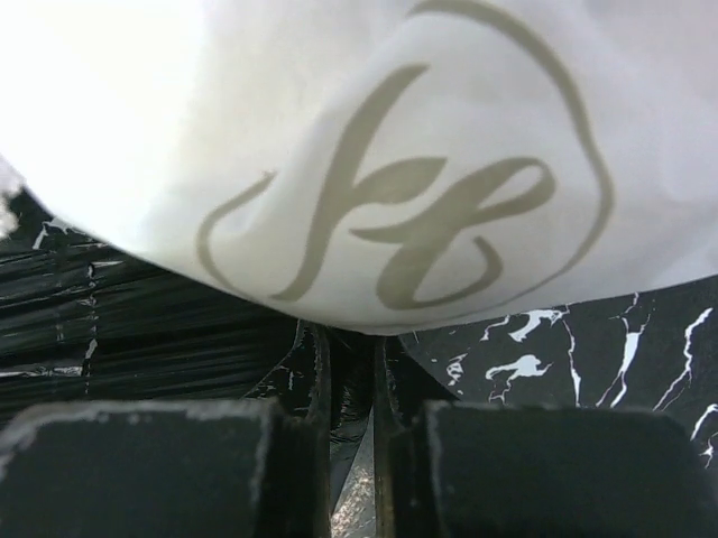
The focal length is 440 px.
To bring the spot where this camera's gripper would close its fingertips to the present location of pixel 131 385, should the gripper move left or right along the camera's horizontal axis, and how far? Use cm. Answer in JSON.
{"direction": "left", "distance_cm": 7.8}

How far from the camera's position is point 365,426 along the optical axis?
16.0 centimetres

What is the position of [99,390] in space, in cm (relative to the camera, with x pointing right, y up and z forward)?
(-9.0, -4.0, 14.8)

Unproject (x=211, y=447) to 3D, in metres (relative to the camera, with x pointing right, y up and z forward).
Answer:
(-0.011, -0.013, 0.033)

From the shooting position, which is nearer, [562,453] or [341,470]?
[562,453]

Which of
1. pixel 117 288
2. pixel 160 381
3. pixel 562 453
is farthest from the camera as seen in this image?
pixel 160 381

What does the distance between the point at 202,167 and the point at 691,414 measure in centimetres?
19.9

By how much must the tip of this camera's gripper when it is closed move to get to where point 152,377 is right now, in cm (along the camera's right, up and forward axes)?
(-7.1, -1.6, 0.1)

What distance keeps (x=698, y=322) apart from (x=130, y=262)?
19.4 centimetres

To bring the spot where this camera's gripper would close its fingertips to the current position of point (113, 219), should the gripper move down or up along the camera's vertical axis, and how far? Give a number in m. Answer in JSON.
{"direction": "up", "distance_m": 0.030}

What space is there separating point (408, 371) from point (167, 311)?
0.08 m

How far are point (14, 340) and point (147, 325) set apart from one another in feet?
0.13

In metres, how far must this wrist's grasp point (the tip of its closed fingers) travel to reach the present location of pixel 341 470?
0.06

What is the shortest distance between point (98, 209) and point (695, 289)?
0.18 metres

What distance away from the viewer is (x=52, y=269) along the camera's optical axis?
125 mm

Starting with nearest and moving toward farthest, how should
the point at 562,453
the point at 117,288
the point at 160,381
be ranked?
the point at 562,453
the point at 117,288
the point at 160,381

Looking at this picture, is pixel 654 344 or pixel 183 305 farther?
pixel 654 344

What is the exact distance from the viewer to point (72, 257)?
12.5cm

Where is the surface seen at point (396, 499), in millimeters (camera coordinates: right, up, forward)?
(5, -31, 60)

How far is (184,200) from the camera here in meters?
0.09

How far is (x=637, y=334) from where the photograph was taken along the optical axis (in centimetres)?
15.9

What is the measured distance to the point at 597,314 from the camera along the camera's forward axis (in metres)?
0.16

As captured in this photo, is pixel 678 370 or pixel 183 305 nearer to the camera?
pixel 183 305

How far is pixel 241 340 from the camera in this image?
0.15 metres

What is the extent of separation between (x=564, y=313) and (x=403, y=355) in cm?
7.9

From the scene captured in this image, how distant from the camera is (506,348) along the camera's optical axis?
159mm

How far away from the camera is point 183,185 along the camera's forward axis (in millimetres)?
87
